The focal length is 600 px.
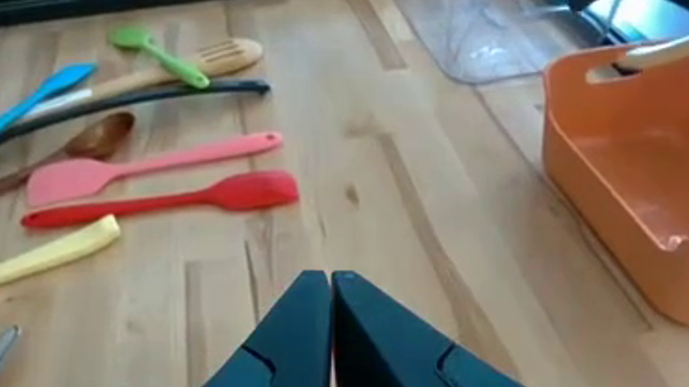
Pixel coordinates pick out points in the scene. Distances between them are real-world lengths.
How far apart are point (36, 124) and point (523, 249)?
1.352 ft

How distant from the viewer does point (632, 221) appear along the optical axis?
1.212 ft

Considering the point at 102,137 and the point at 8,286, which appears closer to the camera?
the point at 8,286

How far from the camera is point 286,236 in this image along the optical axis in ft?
1.40

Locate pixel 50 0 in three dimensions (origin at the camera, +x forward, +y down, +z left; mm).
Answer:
(680, -228, 346)

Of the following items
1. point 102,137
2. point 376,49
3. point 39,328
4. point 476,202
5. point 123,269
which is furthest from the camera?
point 376,49

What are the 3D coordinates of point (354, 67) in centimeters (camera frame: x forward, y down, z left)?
(59.2, -12.2, -0.8)

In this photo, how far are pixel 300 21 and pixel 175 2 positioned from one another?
16.2cm

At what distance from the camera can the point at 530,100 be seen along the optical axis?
0.55 metres

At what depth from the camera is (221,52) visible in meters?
0.59

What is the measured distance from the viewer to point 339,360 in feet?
0.31

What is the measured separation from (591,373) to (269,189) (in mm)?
244

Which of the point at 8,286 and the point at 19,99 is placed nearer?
the point at 8,286

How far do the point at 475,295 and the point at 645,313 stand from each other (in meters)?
0.10

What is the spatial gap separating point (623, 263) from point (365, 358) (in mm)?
361

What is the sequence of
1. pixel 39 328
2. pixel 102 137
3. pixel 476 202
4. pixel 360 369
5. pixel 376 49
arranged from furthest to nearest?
1. pixel 376 49
2. pixel 102 137
3. pixel 476 202
4. pixel 39 328
5. pixel 360 369

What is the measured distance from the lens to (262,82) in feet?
1.84

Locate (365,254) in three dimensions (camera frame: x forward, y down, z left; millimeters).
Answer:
(416, 42, -13)

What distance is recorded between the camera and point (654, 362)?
35.8 cm

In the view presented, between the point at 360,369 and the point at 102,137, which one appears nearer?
the point at 360,369

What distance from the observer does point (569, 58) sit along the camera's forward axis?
0.46m

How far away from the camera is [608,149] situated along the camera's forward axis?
495 millimetres

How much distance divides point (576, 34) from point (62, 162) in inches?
20.00
